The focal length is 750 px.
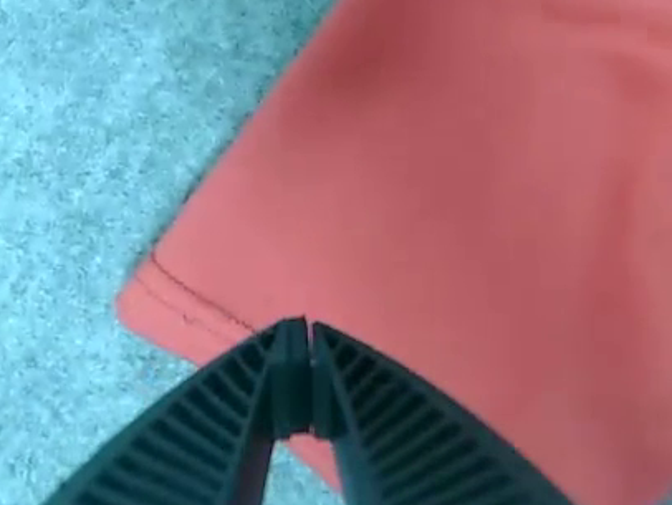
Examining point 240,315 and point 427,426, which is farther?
point 240,315

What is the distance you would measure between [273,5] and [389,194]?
0.171 ft

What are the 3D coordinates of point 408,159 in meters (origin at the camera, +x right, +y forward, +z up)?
(0.017, 0.177, 0.022)

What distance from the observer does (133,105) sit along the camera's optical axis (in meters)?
0.185

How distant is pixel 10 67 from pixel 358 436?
13.9 cm

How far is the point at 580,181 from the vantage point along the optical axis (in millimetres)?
174

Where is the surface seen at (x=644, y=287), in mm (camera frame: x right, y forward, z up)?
(73, 179, -8)

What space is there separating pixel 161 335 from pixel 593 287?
10.8 centimetres

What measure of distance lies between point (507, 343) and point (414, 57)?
0.073 meters

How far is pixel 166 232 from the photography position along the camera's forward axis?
0.626ft

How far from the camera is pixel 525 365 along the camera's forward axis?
0.186m

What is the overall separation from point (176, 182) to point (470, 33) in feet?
0.264

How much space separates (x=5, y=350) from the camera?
0.211 m

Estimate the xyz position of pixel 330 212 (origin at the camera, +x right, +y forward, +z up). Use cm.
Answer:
(-0.1, 18.3, 1.0)

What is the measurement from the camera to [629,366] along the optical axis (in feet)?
0.601

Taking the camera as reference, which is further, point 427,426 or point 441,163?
point 441,163

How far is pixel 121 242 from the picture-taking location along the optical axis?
0.196m

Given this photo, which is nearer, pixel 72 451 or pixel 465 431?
pixel 465 431

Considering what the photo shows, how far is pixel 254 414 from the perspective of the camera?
0.109 metres

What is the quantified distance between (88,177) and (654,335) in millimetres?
145

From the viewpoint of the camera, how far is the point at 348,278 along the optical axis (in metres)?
0.187
